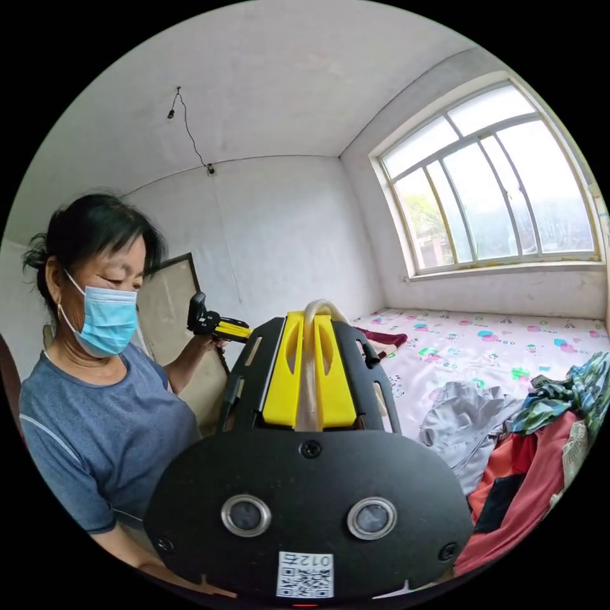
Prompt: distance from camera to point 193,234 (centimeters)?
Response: About 217.4 cm

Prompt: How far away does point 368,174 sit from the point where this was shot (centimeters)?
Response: About 263.5 cm

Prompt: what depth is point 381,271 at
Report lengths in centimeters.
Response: About 317.9 cm

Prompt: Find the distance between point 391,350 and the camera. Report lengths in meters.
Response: About 1.602 m

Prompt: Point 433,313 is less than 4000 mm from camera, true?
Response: Yep

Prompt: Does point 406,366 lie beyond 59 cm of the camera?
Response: Yep

